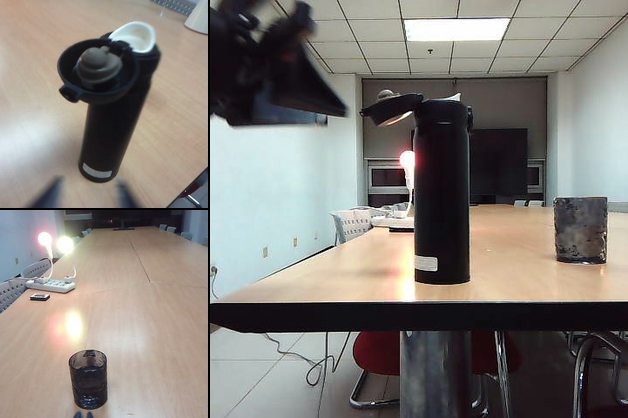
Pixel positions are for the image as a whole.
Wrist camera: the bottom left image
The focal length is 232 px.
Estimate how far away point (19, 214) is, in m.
4.475
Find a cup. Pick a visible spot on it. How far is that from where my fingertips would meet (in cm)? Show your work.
Where the fingertips would meet: pixel (81, 416), depth ≈ 9.6 cm
Cup: pixel (88, 379), depth ≈ 44.5 cm
Ahead = object depth - fingertip depth = 44.5 - 9.6 = 34.9 cm
Right of the fingertips ≈ -1.9 cm
Down from the fingertips ≈ 6.6 cm
Straight-line distance = sqrt(ahead^2 + right^2 + down^2) = sqrt(34.9^2 + (-1.9)^2 + 6.6^2) = 35.6 cm
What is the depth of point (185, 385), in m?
0.529
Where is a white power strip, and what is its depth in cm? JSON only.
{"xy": [50, 283], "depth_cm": 126.4}
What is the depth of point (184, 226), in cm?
601.7
